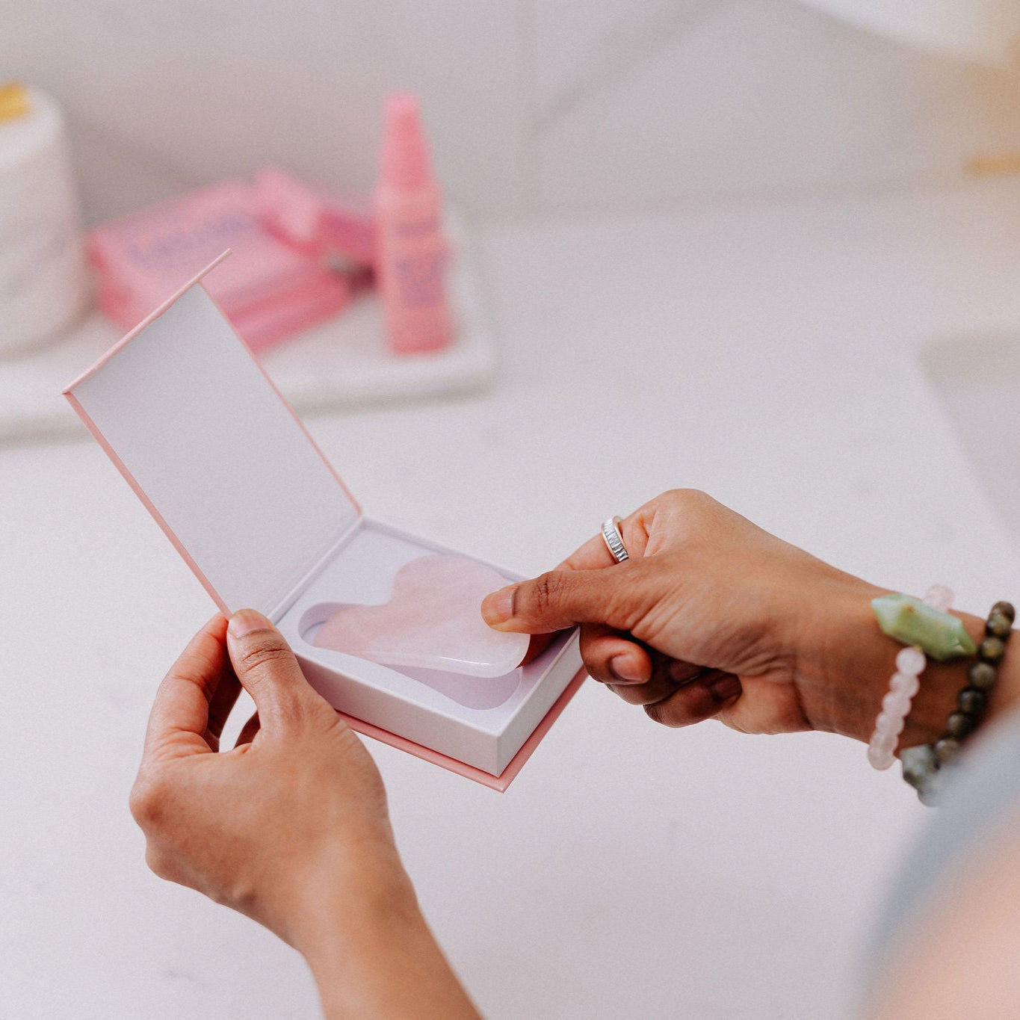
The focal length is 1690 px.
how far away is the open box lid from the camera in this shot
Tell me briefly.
Estimated at 0.564m.
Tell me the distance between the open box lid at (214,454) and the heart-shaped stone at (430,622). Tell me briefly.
0.092m
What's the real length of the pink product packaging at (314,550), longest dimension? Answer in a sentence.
My estimate is 0.195m.
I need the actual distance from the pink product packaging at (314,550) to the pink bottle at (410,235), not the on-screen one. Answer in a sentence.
I'd say 0.181m.
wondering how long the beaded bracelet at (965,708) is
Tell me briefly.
Around 0.065m, longest side.
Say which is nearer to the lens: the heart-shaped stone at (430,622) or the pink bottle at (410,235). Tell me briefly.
Should be the heart-shaped stone.
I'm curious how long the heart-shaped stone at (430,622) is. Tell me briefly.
0.070m or so.
